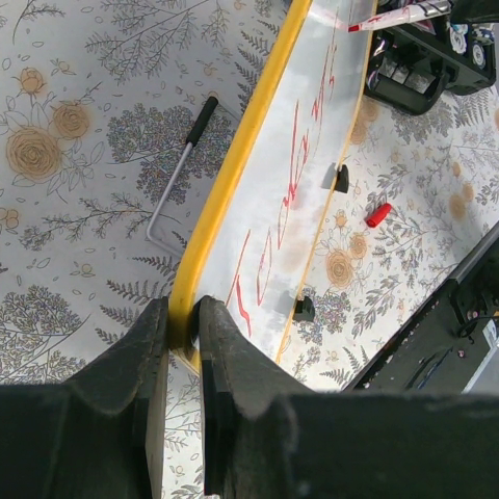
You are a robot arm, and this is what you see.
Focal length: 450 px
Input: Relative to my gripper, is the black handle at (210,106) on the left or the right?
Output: right
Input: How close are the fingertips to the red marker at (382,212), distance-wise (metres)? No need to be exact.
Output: 0.43 metres
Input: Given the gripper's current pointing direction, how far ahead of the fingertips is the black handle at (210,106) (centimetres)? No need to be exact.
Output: 28 centimetres
